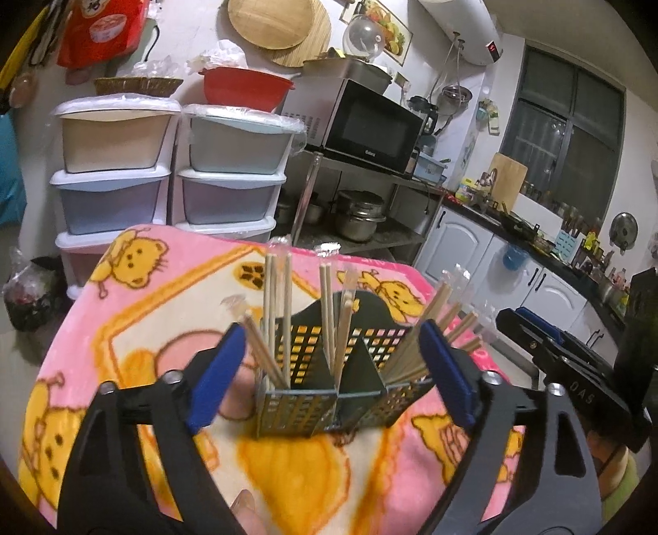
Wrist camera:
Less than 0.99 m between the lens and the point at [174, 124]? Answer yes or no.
yes

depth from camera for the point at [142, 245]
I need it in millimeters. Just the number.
420

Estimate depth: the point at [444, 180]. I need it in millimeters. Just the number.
1614

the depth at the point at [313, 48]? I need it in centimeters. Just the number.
79.3

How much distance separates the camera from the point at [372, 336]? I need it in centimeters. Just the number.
27.0

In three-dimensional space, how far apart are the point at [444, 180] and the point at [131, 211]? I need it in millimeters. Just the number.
1800

